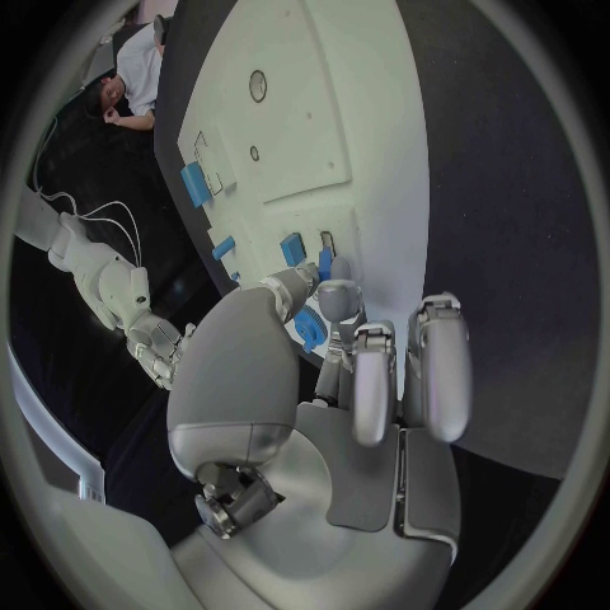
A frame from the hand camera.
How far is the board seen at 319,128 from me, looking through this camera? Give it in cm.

8.9cm.

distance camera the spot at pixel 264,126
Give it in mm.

110mm.

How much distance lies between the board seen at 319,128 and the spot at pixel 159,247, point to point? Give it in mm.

1155mm.

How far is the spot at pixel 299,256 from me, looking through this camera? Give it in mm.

162mm.

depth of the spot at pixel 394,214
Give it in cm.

9.8cm.

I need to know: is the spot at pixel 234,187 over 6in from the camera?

Yes.

